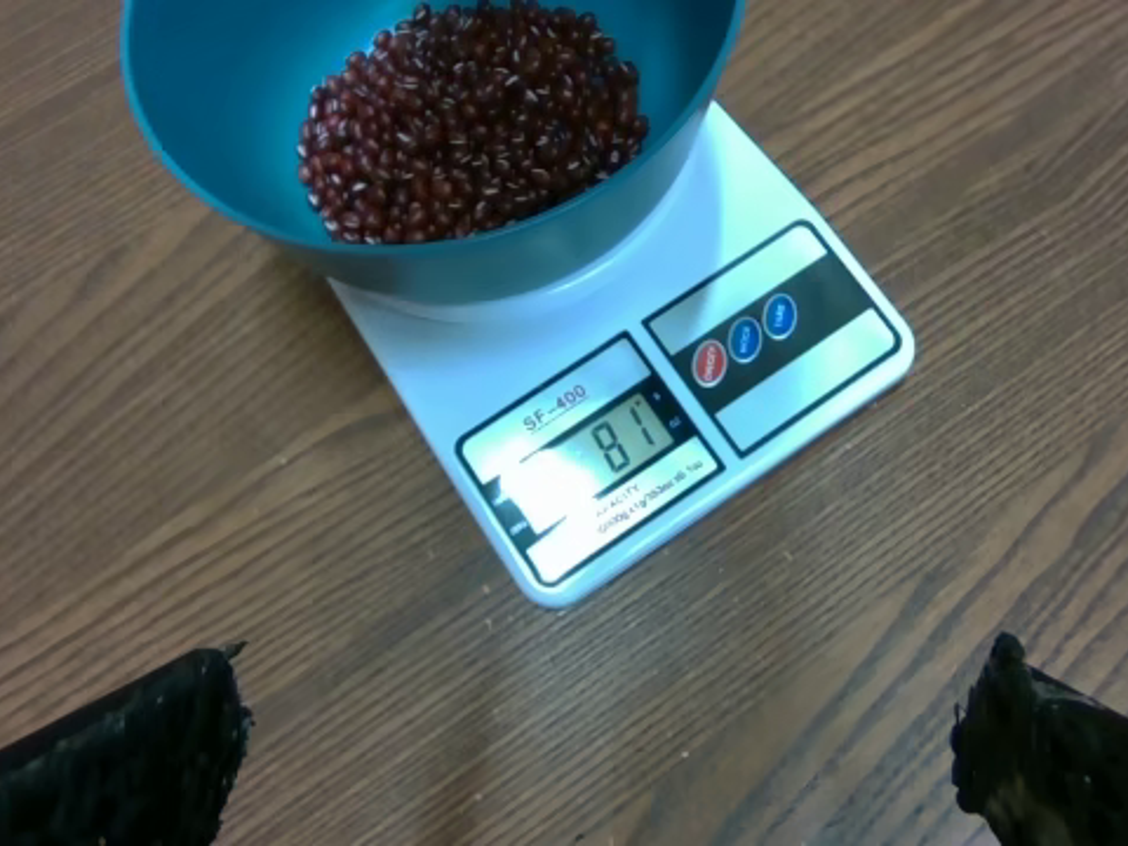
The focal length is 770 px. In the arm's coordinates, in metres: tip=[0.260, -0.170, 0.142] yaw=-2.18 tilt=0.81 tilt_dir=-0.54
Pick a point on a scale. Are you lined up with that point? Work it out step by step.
Scale: at (616, 391)
Spot straight below the gripper: (648, 702)
Gap right in the image ≈ -0.010 m
Gap up in the image ≈ 0.096 m
Image right, in the arm's axes = (cos(yaw), sin(yaw)) = (cos(-2.18), sin(-2.18)) = (-0.572, -0.820)
Image up, in the arm's axes = (-sin(yaw), cos(yaw)) = (0.820, -0.572)
Move = gap right × image right + gap up × image up = -0.010 × (-0.572, -0.820) + 0.096 × (0.820, -0.572) = (0.084, -0.047) m
Target = tip + move = (0.260, -0.170) + (0.084, -0.047) = (0.344, -0.217) m
Distance to move = √(0.084² + (-0.047)²) = 0.096 m
Lined up (within 0.02 m)? 0.096 ≥ 0.02, so no
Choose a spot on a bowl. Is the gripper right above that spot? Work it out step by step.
Bowl: at (224, 57)
Spot straight below the gripper: (648, 702)
Gap right in the image ≈ -0.129 m
Gap up in the image ≈ 0.186 m
Image right, in the arm's axes = (cos(yaw), sin(yaw)) = (cos(-2.18), sin(-2.18)) = (-0.572, -0.820)
Image up, in the arm's axes = (-sin(yaw), cos(yaw)) = (0.820, -0.572)
Move = gap right × image right + gap up × image up = -0.129 × (-0.572, -0.820) + 0.186 × (0.820, -0.572) = (0.226, -0.001) m
Target = tip + move = (0.260, -0.170) + (0.226, -0.001) = (0.486, -0.171) m
Distance to move = √(0.226² + (-0.001)²) = 0.226 m
Lined up (within 0.02 m)? 0.226 ≥ 0.02, so no
